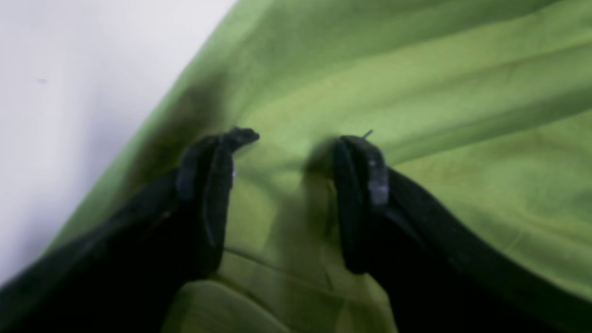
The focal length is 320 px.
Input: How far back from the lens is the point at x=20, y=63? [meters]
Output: Estimated at 0.122 meters.
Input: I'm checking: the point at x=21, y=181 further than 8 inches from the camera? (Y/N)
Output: N
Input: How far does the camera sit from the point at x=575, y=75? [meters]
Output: The depth is 0.127 meters.
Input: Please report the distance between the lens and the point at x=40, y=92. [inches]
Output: The depth is 4.8 inches.
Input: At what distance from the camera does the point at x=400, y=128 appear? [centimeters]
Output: Its depth is about 12.2 centimeters.
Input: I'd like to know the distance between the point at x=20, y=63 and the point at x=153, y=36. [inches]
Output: About 2.1 inches apart.
